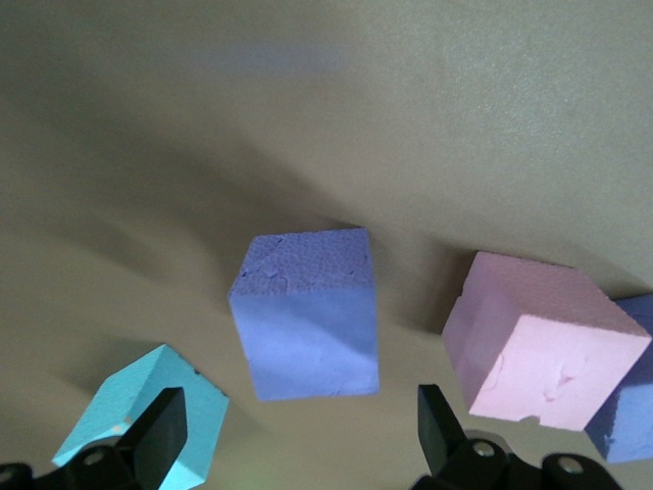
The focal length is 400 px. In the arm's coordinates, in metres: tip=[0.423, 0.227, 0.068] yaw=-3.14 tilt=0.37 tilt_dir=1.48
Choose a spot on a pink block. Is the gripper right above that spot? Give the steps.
Pink block: pixel (540, 348)
Going straight down, the gripper lands at: (305, 366)
Gap right in the image ≈ 0.102 m
Gap up in the image ≈ 0.012 m
Image right, in the arm's axes = (cos(yaw), sin(yaw)) = (cos(-3.14), sin(-3.14)) = (-1.000, -0.002)
Image up, in the arm's axes = (-sin(yaw), cos(yaw)) = (0.002, -1.000)
Move = gap right · image right + gap up · image up = 0.102 · (-1.000, -0.002) + 0.012 · (0.002, -1.000) = (-0.102, -0.012) m
Target = tip + move = (0.423, 0.227) + (-0.102, -0.012) = (0.321, 0.215) m
Length of the move = √((-0.102)² + (-0.012)²) = 0.103 m
Lined up (within 0.02 m)? 0.103 ≥ 0.02, so no
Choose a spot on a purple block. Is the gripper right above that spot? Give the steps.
Purple block: pixel (306, 317)
Going straight down, the gripper lands at: (305, 366)
Gap right in the image ≈ 0.002 m
Gap up in the image ≈ 0.027 m
Image right, in the arm's axes = (cos(yaw), sin(yaw)) = (cos(-3.14), sin(-3.14)) = (-1.000, -0.002)
Image up, in the arm's axes = (-sin(yaw), cos(yaw)) = (0.002, -1.000)
Move = gap right · image right + gap up · image up = 0.002 · (-1.000, -0.002) + 0.027 · (0.002, -1.000) = (-0.002, -0.027) m
Target = tip + move = (0.423, 0.227) + (-0.002, -0.027) = (0.421, 0.200) m
Length of the move = √((-0.002)² + (-0.027)²) = 0.027 m
Lined up (within 0.02 m)? 0.027 ≥ 0.02, so no
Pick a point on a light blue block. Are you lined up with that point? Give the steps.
Light blue block: pixel (129, 396)
Going straight down, the gripper lands at: (305, 366)
Gap right in the image ≈ -0.101 m
Gap up in the image ≈ -0.045 m
Image right, in the arm's axes = (cos(yaw), sin(yaw)) = (cos(-3.14), sin(-3.14)) = (-1.000, -0.002)
Image up, in the arm's axes = (-sin(yaw), cos(yaw)) = (0.002, -1.000)
Move = gap right · image right + gap up · image up = -0.101 · (-1.000, -0.002) + (-0.045) · (0.002, -1.000) = (0.101, 0.045) m
Target = tip + move = (0.423, 0.227) + (0.101, 0.045) = (0.524, 0.272) m
Length of the move = √(0.101² + 0.045²) = 0.111 m
Lined up (within 0.02 m)? 0.111 ≥ 0.02, so no
